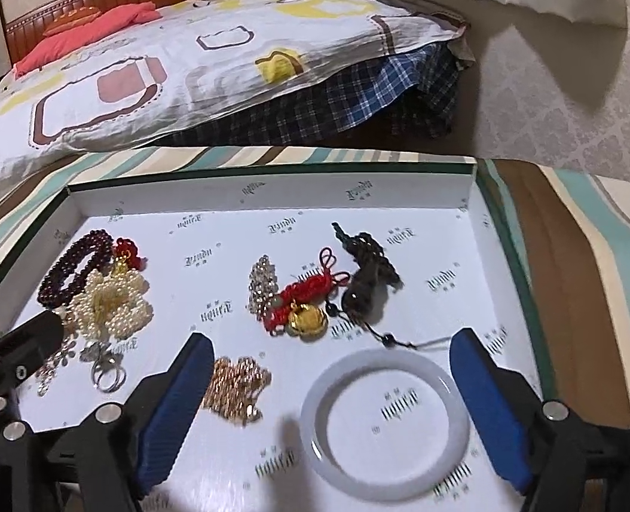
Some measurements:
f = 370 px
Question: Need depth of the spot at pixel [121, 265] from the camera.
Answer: approx. 217 millimetres

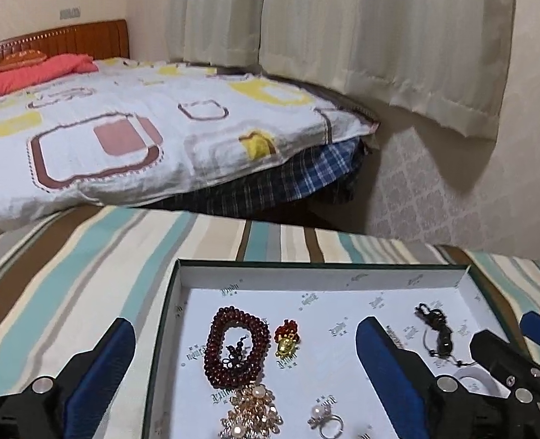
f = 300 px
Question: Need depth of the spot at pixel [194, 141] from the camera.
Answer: approx. 589 millimetres

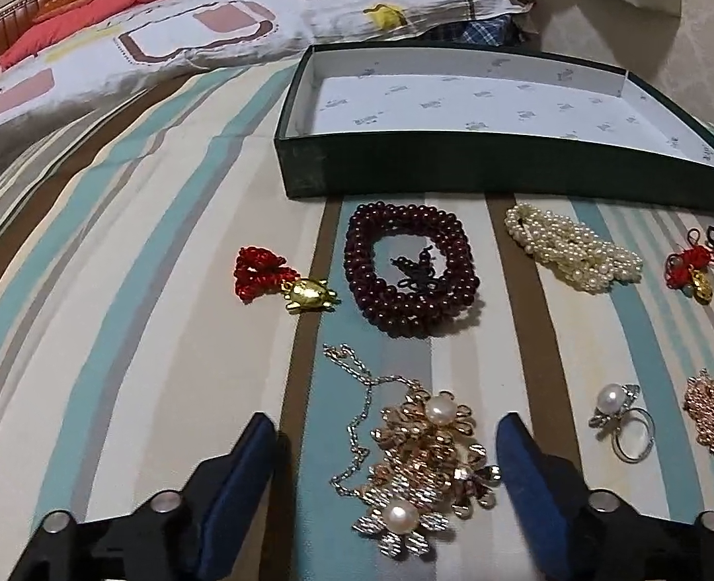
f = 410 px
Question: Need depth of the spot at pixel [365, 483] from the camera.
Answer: approx. 110 millimetres

